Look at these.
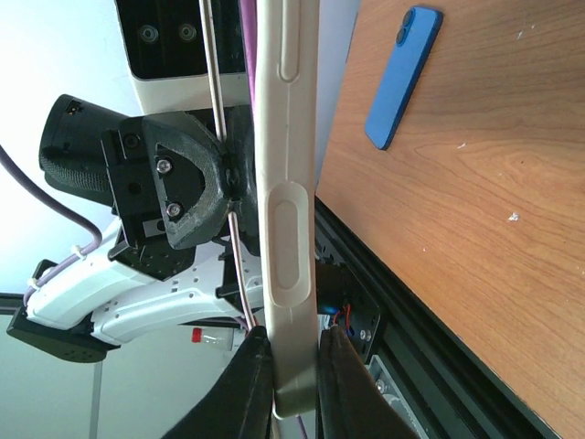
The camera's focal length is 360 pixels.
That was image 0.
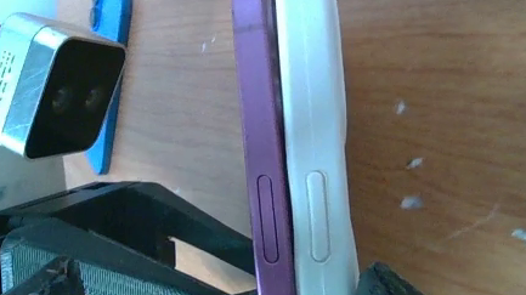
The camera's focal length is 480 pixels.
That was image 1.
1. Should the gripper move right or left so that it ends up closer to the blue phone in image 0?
Right.
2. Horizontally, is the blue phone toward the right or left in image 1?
Left.
